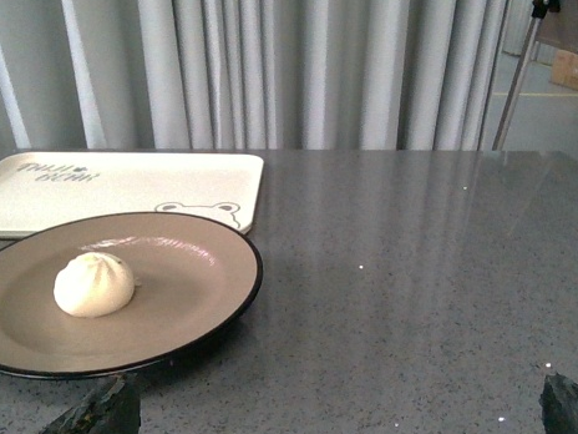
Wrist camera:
Q: How far is the bun near (96, 284) from the tray near (40, 195)? A rough figure will do.
A: 345 millimeters
Q: Determine the physical width of the bun near (96, 284). A rough figure will do.
A: 57 millimeters
